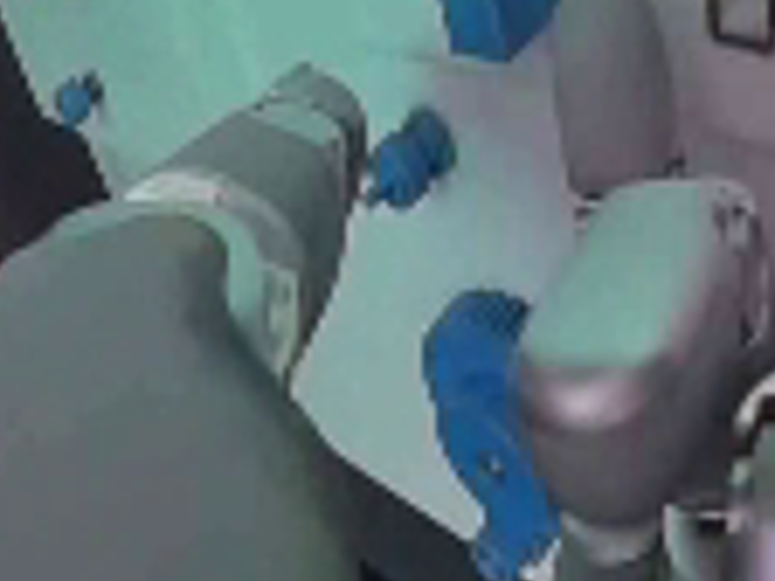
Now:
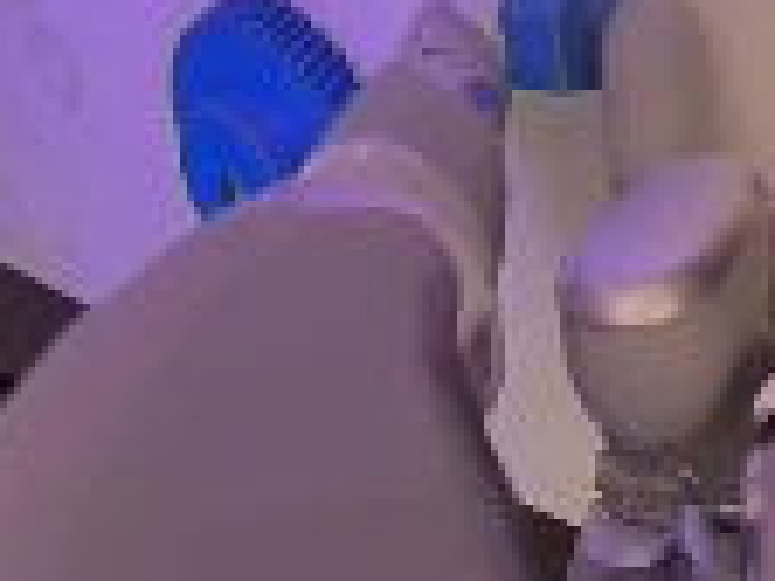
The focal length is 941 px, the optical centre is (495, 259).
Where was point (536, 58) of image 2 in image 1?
out of view
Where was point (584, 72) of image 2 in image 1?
out of view
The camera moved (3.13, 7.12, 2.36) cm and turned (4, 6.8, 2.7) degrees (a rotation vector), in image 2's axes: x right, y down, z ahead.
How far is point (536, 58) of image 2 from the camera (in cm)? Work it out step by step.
Match in image 1: out of view, so can't triangulate
Depth ≈ 13.2 cm
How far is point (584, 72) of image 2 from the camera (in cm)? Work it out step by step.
Match in image 1: out of view, so can't triangulate
Depth ≈ 13.7 cm
